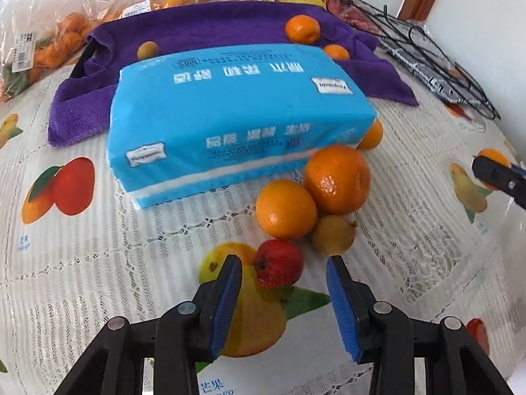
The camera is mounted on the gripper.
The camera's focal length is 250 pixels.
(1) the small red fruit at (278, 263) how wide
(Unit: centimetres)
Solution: About 2.5 centimetres, judging by the image.
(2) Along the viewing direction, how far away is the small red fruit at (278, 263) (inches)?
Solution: Close to 4.6 inches.
